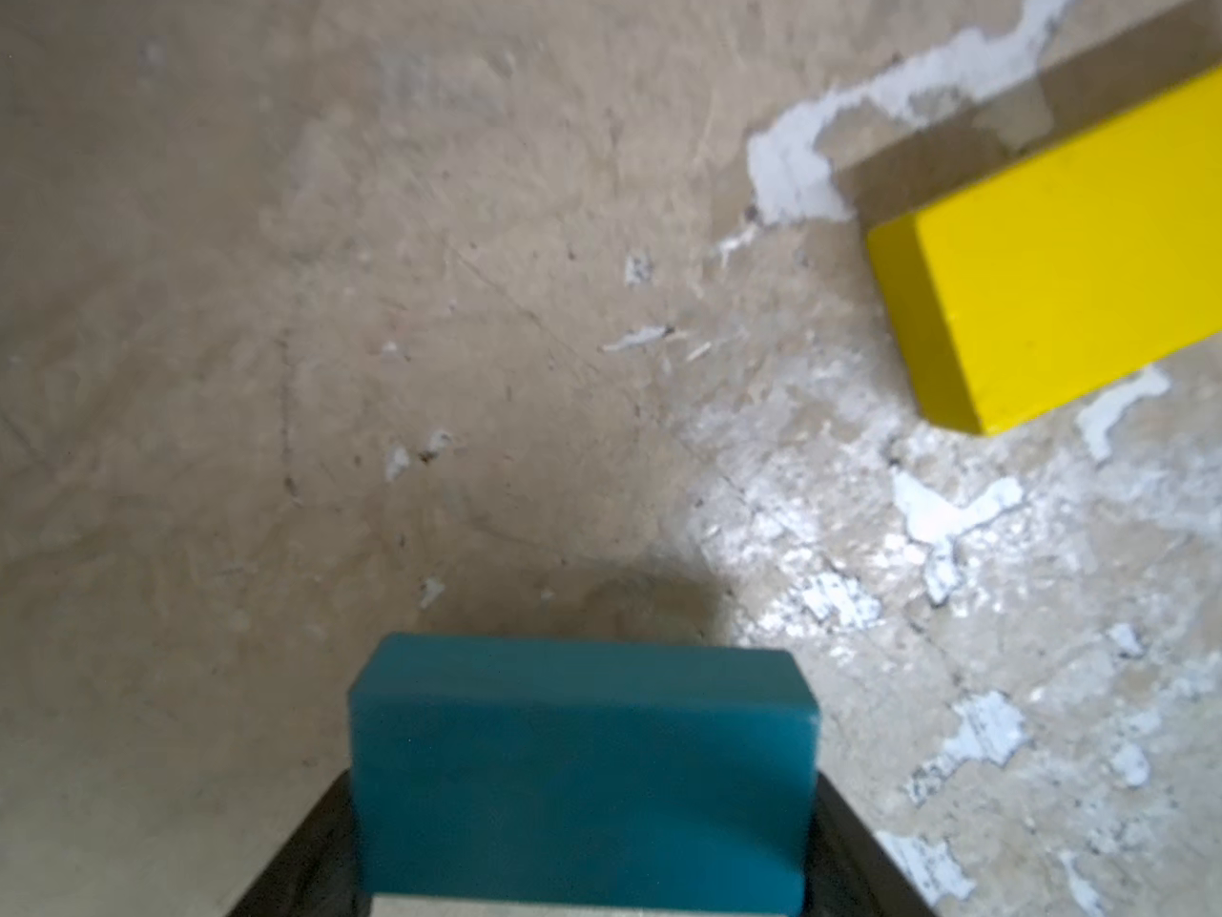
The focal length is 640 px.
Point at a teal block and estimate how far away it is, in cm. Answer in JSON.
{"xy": [559, 771], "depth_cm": 8.1}
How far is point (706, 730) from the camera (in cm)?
8.0
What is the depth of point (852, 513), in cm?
10.3
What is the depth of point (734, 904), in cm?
8.4
